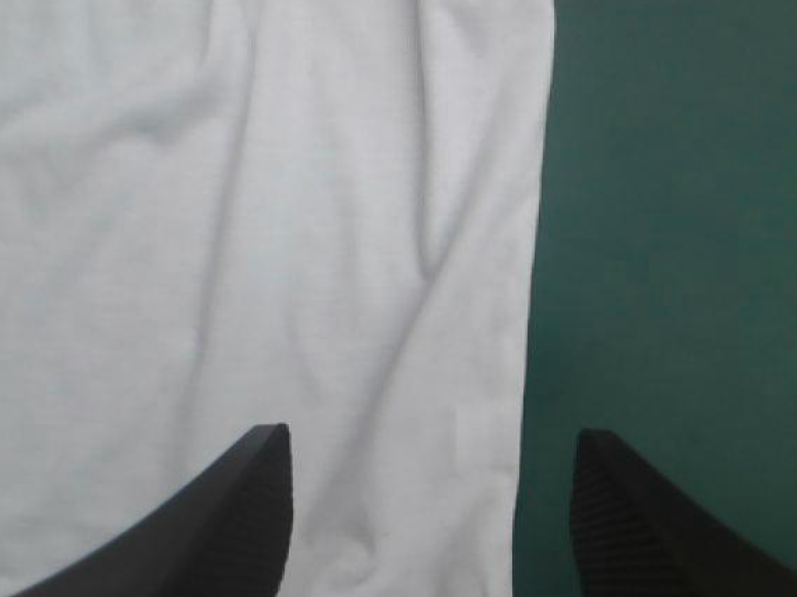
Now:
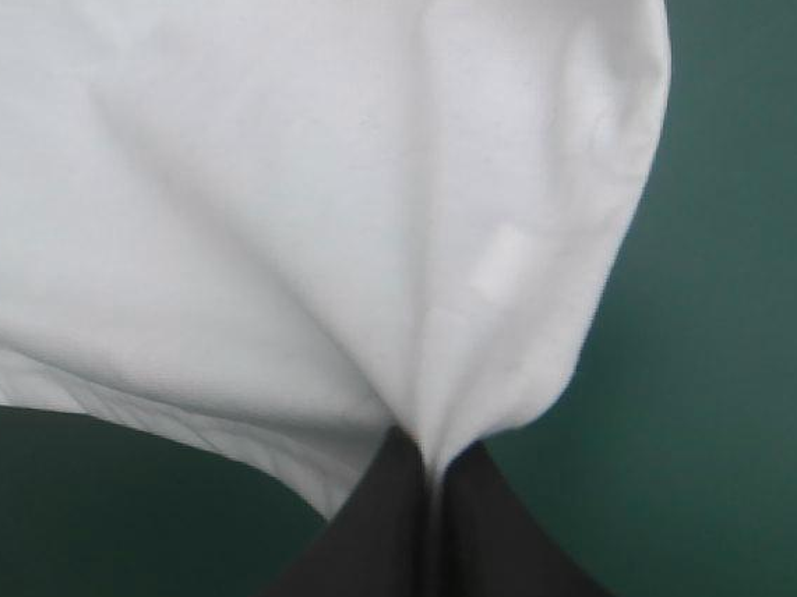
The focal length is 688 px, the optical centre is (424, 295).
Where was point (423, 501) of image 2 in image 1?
on the gripper
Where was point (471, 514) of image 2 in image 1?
on the gripper
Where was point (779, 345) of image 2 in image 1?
out of view
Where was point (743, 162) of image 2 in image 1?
out of view
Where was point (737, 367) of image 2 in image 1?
out of view
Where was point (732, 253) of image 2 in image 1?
out of view
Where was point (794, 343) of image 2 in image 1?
out of view
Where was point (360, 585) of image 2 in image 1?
on the gripper
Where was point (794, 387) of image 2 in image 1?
out of view
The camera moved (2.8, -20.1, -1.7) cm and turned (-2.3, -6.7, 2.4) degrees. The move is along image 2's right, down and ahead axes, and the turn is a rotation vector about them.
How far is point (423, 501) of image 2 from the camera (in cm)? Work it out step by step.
Same point in image 1: it moves with the camera, so can't triangulate
Estimated depth ≈ 10.3 cm
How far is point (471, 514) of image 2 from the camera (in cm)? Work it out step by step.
Same point in image 1: it moves with the camera, so can't triangulate
Estimated depth ≈ 8.9 cm
